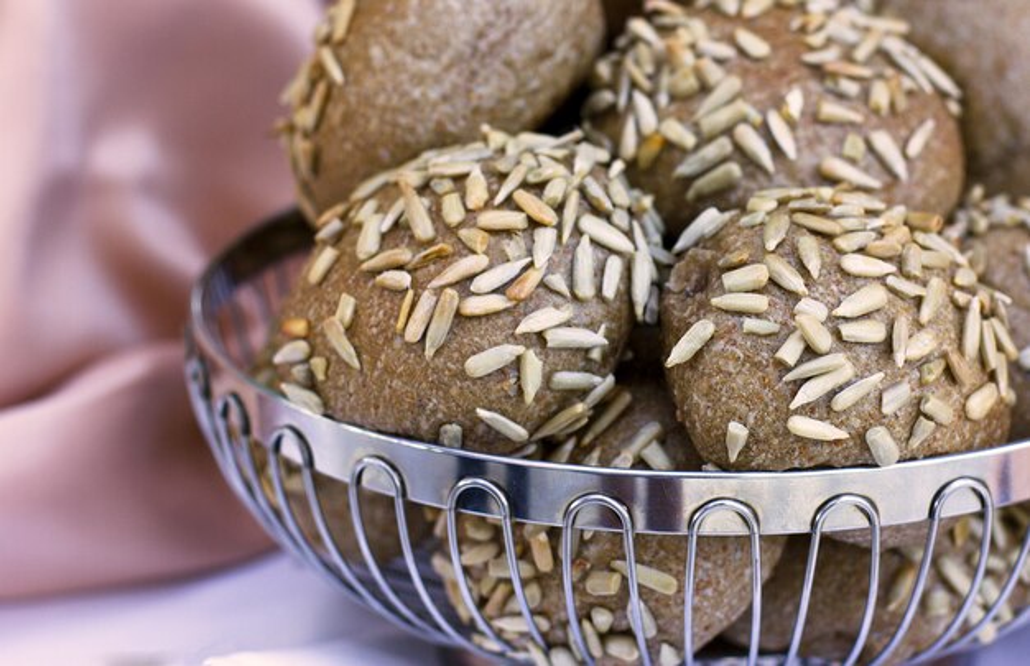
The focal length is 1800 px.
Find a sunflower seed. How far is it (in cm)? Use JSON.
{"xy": [441, 321], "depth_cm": 34.5}
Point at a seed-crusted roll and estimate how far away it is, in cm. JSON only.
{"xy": [474, 295], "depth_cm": 34.6}
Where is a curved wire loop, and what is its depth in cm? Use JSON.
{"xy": [979, 564], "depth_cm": 35.3}
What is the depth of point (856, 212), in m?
0.36
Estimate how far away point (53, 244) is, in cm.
47.6
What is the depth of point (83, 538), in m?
0.46
